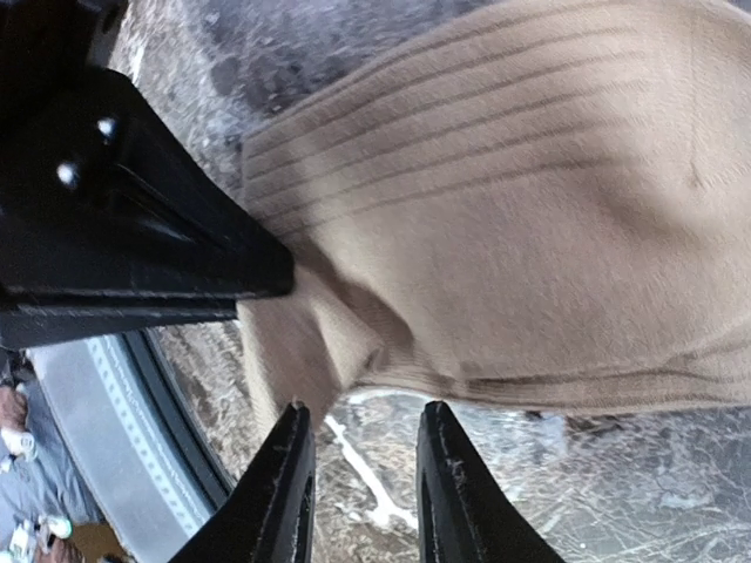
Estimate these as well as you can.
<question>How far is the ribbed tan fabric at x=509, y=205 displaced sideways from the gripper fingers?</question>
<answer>Right 1in</answer>
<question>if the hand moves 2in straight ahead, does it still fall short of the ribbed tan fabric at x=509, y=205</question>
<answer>No</answer>
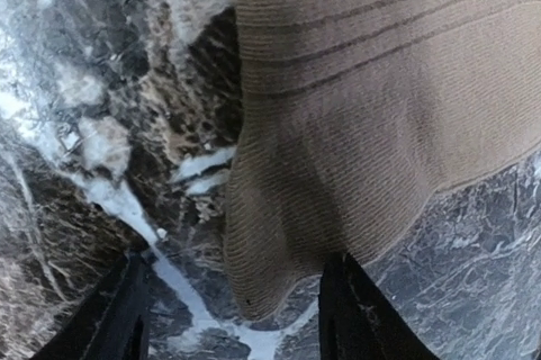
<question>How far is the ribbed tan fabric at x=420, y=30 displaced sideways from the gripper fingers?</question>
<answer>Right 2in</answer>
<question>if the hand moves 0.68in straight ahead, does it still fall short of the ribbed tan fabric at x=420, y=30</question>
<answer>Yes</answer>
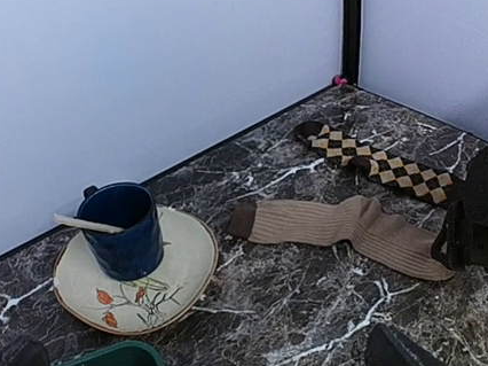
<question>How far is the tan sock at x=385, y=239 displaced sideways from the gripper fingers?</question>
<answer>Right 9in</answer>
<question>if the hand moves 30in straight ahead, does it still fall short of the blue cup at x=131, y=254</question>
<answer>No</answer>
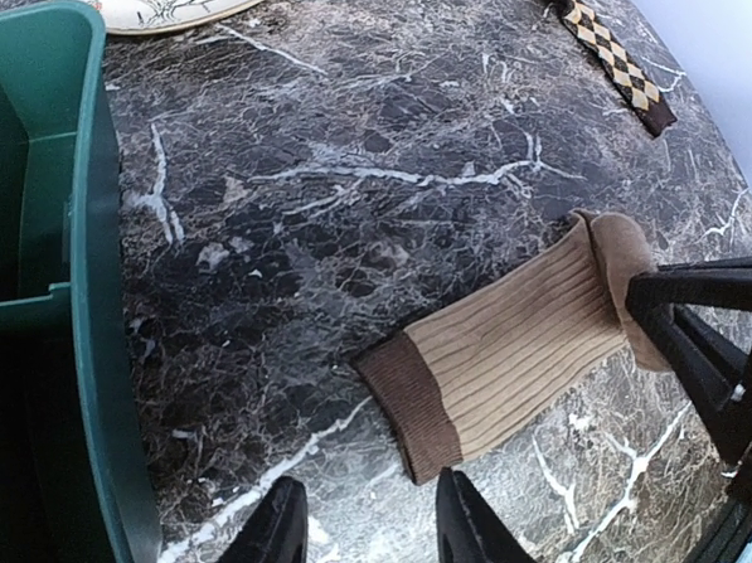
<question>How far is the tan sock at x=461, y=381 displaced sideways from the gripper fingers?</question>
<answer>Right 2in</answer>
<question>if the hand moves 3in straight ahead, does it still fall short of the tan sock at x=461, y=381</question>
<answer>Yes</answer>
